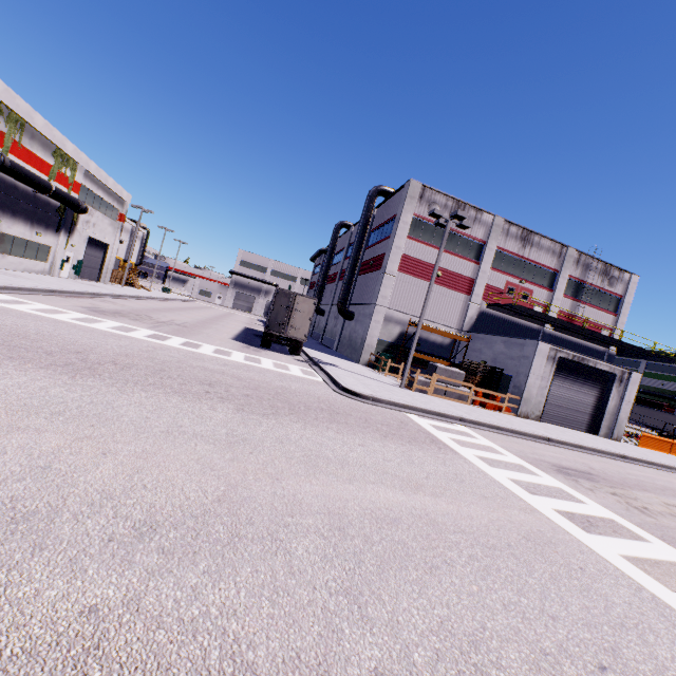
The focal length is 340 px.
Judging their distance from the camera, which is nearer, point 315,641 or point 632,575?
point 315,641

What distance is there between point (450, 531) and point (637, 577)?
3211 mm

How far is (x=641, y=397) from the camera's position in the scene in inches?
2628

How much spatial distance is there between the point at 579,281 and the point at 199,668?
37665 millimetres

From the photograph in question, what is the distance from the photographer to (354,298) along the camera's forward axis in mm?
33312

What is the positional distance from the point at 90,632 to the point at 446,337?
1112 inches

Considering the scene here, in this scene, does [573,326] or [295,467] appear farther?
[573,326]

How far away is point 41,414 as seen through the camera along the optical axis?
17.4 ft

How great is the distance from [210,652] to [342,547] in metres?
1.92

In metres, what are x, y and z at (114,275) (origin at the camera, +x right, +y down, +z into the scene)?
(-30.18, -8.49, 45.66)

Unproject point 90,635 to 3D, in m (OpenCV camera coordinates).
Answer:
(-1.75, 2.10, 2.38)

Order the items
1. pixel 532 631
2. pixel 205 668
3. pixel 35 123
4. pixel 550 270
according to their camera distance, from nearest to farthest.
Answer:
pixel 205 668 → pixel 532 631 → pixel 35 123 → pixel 550 270

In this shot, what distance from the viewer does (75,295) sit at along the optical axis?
843 inches

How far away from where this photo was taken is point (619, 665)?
11.4 ft

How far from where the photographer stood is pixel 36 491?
142 inches

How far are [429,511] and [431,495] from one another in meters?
0.70

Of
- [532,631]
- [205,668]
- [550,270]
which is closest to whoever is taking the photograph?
[205,668]

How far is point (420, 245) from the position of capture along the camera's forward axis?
88.8 ft

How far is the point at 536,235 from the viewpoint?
29.5 metres

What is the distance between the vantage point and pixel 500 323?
96.8ft

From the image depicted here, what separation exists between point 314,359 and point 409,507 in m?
15.6

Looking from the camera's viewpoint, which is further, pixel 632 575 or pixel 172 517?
pixel 632 575

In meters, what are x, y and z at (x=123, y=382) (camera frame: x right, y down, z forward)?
(-4.96, 1.04, 7.80)
